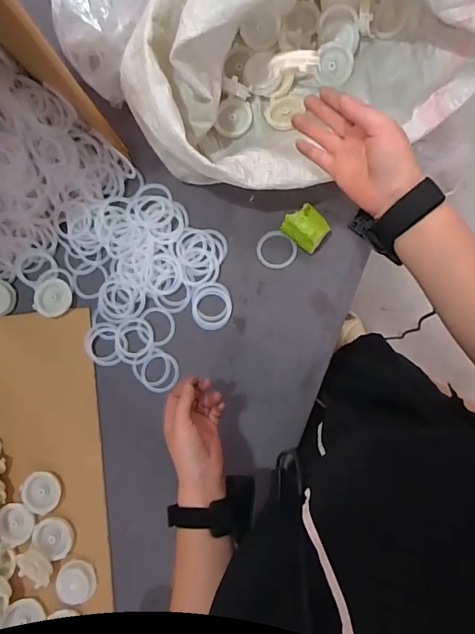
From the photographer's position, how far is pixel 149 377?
0.65 meters

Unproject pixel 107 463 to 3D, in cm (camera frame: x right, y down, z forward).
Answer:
(-19.6, 22.0, 64.2)

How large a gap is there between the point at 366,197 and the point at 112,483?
53.7cm

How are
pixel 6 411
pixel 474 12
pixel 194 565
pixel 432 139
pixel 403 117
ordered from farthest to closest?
1. pixel 432 139
2. pixel 6 411
3. pixel 403 117
4. pixel 474 12
5. pixel 194 565

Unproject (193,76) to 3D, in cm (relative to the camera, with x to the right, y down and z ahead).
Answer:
(-5.4, -29.9, 53.2)

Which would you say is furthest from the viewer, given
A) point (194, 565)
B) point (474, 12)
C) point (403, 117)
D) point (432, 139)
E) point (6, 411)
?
point (432, 139)

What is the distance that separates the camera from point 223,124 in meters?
0.66

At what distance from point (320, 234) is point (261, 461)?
1.092 feet

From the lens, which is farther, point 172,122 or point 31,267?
point 31,267

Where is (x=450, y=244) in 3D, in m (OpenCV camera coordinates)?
(0.180, -0.061, 0.361)

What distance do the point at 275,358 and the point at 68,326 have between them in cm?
32.1

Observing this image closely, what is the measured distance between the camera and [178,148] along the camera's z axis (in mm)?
529

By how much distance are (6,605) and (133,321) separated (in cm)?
43.8

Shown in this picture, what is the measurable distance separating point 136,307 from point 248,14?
45.7 centimetres

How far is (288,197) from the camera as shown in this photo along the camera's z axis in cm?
64.1

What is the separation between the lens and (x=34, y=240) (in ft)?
2.14

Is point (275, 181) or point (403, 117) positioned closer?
point (275, 181)

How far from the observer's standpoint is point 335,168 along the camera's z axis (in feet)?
1.40

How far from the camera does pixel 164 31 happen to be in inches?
21.26

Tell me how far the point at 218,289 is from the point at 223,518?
316 millimetres

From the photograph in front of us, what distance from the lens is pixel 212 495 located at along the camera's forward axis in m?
0.46

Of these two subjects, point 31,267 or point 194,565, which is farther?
point 31,267

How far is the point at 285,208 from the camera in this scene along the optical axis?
0.65m
